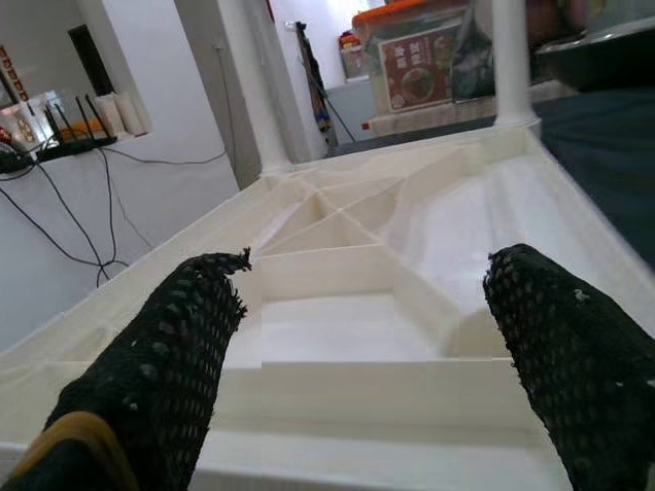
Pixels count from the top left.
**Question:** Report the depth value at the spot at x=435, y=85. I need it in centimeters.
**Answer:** 102.7 centimeters.

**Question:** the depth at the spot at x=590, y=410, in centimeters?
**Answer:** 6.6 centimeters.

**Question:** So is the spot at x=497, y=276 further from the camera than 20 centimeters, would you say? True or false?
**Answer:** False.

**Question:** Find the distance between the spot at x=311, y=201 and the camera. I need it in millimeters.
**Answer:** 392 millimeters.

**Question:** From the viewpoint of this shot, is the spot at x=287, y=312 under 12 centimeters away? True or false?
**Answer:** False.

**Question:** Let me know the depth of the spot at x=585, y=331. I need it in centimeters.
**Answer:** 6.8 centimeters.

